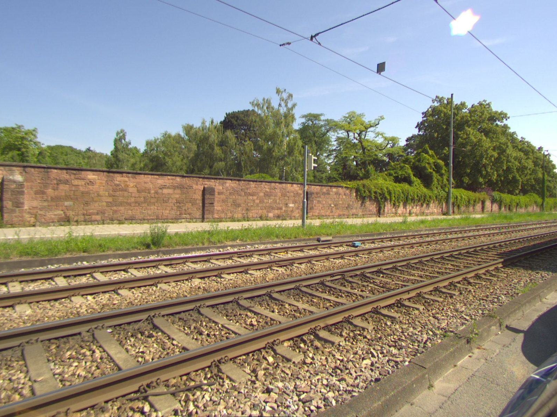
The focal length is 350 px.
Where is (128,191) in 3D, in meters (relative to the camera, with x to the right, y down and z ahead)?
(-5.96, -0.63, 13.45)

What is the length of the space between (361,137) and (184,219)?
3932cm

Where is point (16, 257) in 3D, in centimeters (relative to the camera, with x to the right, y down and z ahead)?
(-510, 92, 653)

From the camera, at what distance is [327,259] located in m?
8.71

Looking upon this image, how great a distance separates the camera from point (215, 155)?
155ft

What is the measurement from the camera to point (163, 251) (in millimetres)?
8359

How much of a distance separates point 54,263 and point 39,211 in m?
6.00

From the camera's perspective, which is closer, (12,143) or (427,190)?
(427,190)

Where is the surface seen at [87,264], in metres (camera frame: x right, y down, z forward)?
(-3.67, 1.04, 6.50)

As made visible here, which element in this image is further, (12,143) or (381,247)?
(12,143)

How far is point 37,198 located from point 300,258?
9376 mm

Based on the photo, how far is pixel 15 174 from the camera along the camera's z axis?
10979 mm

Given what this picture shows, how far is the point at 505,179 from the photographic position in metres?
62.8

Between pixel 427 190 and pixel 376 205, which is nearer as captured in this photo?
pixel 376 205

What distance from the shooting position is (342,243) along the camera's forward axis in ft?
38.9

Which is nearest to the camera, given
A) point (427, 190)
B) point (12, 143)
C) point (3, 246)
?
point (3, 246)

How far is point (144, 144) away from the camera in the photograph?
66.4 metres

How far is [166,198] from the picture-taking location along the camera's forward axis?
1456 cm

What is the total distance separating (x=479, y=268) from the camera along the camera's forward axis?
7622 millimetres

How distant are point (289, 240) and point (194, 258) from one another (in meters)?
3.97

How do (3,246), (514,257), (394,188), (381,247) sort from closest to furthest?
(3,246)
(514,257)
(381,247)
(394,188)

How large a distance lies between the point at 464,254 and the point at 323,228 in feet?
15.4

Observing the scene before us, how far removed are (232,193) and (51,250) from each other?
407 inches
